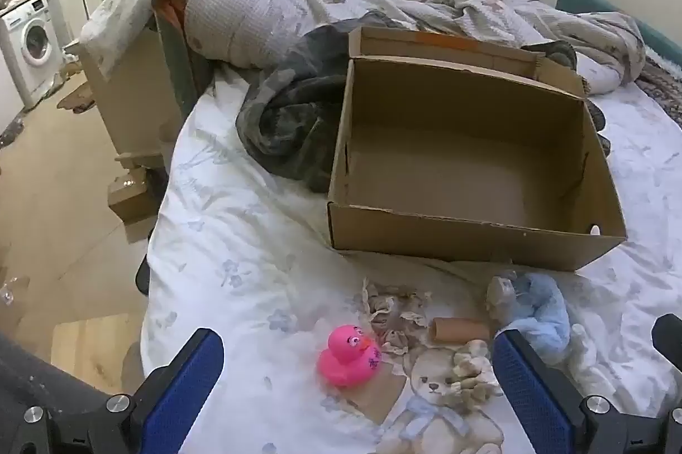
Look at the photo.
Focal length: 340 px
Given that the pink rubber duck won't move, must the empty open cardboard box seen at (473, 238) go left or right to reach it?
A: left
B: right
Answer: A
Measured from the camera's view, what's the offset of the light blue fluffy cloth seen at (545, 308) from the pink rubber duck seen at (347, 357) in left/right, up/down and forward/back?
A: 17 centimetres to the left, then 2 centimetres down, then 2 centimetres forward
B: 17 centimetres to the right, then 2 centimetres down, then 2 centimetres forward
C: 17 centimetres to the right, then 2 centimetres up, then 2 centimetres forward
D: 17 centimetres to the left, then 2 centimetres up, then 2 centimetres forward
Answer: C
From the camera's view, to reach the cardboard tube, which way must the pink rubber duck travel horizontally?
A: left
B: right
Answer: B
